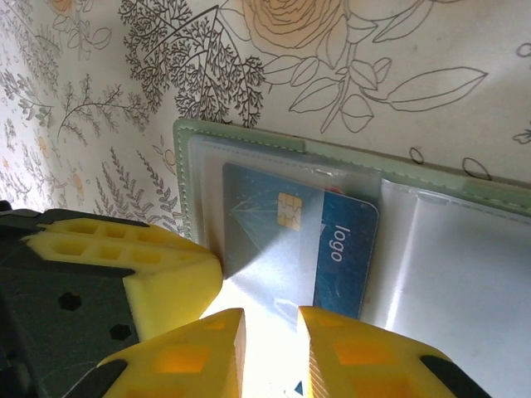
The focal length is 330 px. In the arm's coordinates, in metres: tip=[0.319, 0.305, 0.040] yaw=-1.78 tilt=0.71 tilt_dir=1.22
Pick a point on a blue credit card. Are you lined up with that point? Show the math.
Blue credit card: pixel (299, 240)
Going straight down, the gripper lands at: (304, 294)
Error right in the image: about -0.002 m
Error up in the image: about 0.019 m
Image right, in the arm's axes = (cos(yaw), sin(yaw)) = (cos(-1.78), sin(-1.78)) = (-0.208, -0.978)
Image up, in the arm's axes = (-sin(yaw), cos(yaw)) = (0.978, -0.208)
Move = error right * image right + error up * image up = -0.002 * (-0.208, -0.978) + 0.019 * (0.978, -0.208) = (0.019, -0.002) m
Goal = tip + move = (0.319, 0.305) + (0.019, -0.002) = (0.338, 0.303) m
Distance to move = sqrt(0.019^2 + (-0.002)^2) = 0.019 m
Lined up (within 0.02 m)? 0.019 < 0.02, so yes
